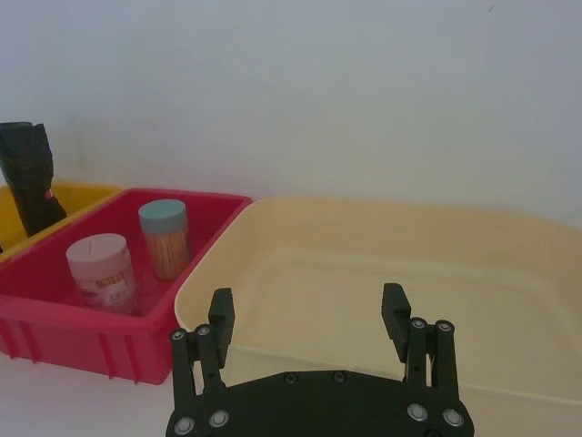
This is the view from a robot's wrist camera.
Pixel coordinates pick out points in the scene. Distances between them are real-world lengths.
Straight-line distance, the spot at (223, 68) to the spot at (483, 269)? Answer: 37.3 cm
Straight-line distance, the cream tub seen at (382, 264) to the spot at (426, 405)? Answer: 33.2 cm
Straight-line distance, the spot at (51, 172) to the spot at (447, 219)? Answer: 47.3 cm
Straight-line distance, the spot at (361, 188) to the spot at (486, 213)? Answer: 13.8 cm
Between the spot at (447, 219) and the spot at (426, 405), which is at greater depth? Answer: the spot at (447, 219)
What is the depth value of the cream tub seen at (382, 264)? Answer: 42.6 cm
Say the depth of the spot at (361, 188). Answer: 43.0 cm
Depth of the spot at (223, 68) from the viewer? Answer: 41.3 cm
